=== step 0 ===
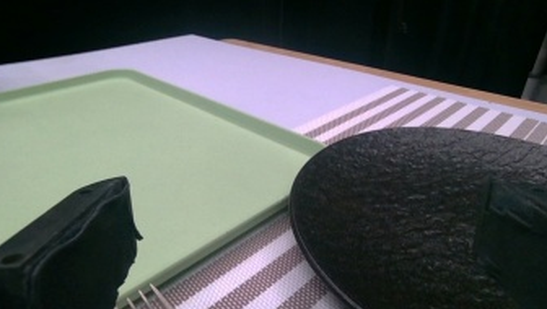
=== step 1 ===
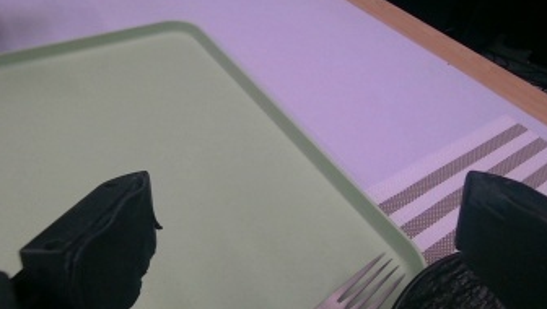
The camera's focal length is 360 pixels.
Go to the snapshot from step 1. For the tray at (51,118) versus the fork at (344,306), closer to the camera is the fork.
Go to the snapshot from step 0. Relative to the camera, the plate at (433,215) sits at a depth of 20.5 centimetres.
